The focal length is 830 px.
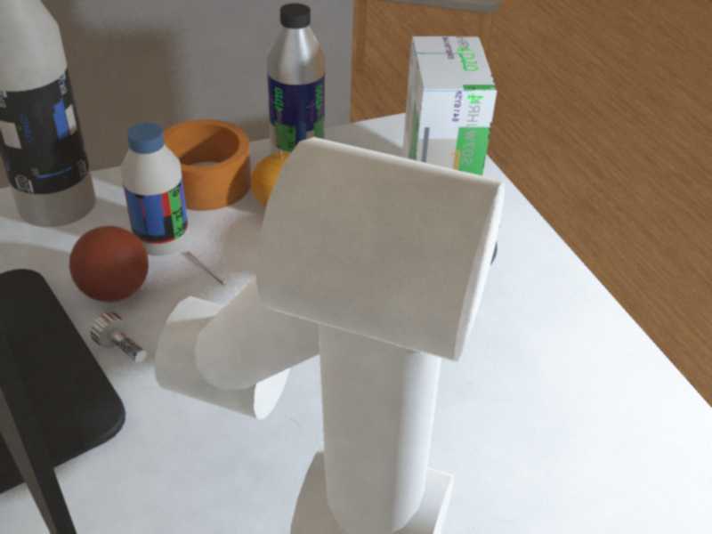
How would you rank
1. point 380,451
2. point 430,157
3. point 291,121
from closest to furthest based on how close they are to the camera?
point 380,451 → point 430,157 → point 291,121

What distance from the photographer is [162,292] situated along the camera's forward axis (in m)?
0.749

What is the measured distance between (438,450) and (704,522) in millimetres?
195

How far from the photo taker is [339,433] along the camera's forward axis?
350 mm

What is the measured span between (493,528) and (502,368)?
0.492 feet

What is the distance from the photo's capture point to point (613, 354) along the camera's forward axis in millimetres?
711

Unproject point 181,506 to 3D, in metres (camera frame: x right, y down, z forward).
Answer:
(-0.124, 0.170, 0.589)

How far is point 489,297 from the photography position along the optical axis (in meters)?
0.758

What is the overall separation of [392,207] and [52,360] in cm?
49.0

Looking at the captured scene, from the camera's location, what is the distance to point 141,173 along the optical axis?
0.727 meters

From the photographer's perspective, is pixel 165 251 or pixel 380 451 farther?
pixel 165 251

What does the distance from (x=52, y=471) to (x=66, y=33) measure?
87.4cm

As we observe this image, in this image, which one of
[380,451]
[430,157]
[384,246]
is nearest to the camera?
[384,246]

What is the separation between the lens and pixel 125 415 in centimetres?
64.1

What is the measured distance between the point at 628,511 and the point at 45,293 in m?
0.509

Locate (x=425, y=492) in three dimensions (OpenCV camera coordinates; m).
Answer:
(0.035, 0.113, 0.417)

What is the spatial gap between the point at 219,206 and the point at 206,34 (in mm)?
441

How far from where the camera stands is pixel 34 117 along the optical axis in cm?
73.1

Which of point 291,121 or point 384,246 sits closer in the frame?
point 384,246

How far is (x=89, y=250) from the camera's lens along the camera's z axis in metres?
0.695

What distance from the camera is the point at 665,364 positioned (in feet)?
2.312

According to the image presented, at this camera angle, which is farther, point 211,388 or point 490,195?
point 211,388

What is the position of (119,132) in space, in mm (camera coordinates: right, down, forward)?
(-349, -199, 1228)
